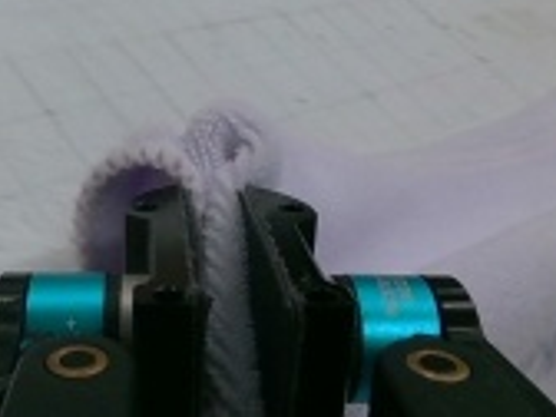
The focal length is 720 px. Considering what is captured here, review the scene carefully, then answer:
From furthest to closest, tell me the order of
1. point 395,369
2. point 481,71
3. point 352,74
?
point 481,71 > point 352,74 > point 395,369

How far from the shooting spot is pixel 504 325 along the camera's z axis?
0.631 feet

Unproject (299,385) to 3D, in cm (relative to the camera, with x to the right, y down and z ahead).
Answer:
(0.2, 2.0, 8.1)

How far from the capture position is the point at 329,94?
10.10 inches

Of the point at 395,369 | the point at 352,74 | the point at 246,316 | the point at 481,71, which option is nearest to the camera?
the point at 395,369

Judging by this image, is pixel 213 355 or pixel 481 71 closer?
pixel 213 355

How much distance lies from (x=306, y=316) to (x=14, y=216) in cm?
10.8

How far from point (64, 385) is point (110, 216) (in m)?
0.067

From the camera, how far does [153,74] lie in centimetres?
22.4

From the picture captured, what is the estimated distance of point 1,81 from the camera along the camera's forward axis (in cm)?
19.4

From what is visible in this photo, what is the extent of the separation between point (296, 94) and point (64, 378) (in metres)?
0.193

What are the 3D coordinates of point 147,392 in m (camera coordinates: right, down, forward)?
(-0.015, 0.021, 0.080)

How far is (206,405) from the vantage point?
88mm

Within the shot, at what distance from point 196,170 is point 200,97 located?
0.381ft

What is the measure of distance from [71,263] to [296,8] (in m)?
0.166

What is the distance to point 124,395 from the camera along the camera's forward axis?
0.212ft

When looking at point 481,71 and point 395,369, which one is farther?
point 481,71

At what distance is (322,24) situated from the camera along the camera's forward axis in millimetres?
289

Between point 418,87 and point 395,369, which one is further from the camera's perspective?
point 418,87

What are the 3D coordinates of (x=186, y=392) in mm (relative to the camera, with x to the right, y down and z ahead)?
(-11, 21, 81)

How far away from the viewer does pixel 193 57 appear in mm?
240

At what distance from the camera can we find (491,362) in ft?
0.253

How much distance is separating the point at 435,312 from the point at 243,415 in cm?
2.6
